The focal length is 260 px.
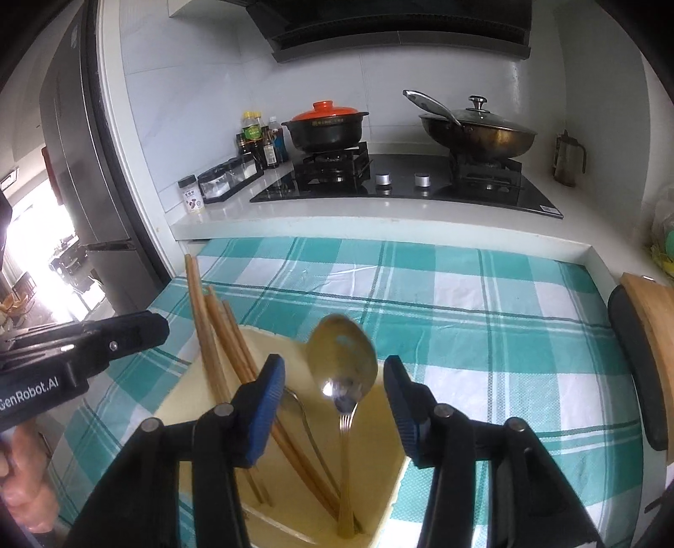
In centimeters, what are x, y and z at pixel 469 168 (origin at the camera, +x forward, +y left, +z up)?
(52.1, -33.8, 30.3)

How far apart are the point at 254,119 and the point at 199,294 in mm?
954

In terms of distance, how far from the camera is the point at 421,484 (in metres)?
0.180

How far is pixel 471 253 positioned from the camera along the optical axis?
1.329 feet

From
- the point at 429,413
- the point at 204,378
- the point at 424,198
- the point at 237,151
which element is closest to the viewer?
the point at 429,413

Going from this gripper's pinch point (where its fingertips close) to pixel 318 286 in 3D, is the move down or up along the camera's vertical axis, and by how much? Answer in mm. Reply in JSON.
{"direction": "up", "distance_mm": 45}

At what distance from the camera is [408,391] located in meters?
0.085

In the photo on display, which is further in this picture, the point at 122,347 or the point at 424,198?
the point at 424,198

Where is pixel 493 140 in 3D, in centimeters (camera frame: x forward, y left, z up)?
(41.3, -35.1, 33.1)

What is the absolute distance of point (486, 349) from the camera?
275 mm

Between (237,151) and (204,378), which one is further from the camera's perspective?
(237,151)

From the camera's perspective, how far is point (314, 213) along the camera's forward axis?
499mm

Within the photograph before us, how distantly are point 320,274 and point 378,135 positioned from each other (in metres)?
0.705

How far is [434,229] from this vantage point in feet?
1.382

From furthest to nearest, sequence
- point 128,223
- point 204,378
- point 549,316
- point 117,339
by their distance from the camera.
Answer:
point 128,223 > point 549,316 > point 204,378 > point 117,339

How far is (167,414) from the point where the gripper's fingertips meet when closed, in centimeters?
13.1

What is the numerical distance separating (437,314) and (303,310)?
7.50 inches

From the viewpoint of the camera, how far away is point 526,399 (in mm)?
211

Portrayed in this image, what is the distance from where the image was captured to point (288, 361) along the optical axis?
182 mm

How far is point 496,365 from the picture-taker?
25.4 centimetres

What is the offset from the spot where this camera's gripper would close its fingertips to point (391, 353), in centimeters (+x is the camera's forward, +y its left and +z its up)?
(16.9, -6.9, -3.7)

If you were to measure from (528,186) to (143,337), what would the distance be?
80.1 centimetres

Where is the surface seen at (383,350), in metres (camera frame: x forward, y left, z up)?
(0.304, -0.061, -0.072)

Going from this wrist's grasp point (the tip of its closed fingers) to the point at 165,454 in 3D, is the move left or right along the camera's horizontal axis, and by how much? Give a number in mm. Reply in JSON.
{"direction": "left", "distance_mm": 52}

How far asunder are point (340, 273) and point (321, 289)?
4.6cm

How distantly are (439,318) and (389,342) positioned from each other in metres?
0.078
